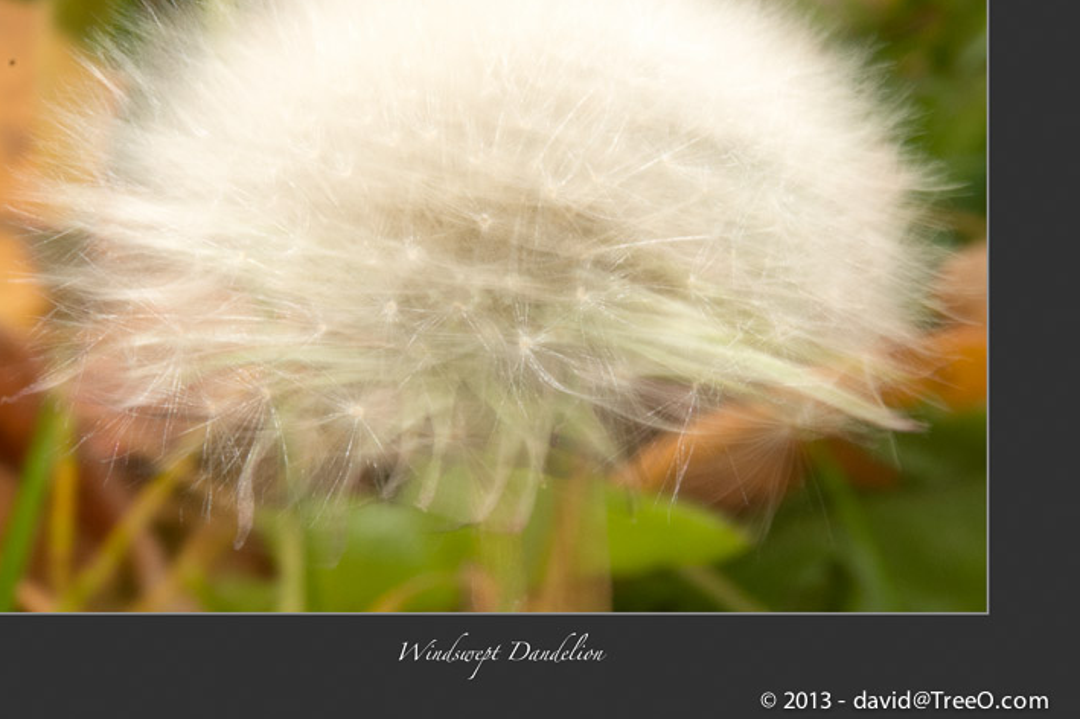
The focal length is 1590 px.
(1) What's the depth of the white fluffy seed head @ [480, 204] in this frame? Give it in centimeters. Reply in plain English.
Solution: The camera is 7.5 cm from the white fluffy seed head @ [480, 204].
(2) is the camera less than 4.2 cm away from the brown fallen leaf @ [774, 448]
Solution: no
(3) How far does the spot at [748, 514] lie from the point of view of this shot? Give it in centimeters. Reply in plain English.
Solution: 9.1 cm from the camera.
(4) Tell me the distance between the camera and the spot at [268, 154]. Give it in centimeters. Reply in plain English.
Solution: It's roughly 7.9 cm from the lens.
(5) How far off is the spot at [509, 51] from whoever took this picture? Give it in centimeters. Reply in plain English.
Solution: About 7.8 cm from the camera.
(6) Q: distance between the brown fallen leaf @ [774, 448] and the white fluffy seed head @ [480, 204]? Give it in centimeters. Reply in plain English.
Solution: I get 2.1 cm.
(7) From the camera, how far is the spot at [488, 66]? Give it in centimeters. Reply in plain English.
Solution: The depth is 7.8 cm.
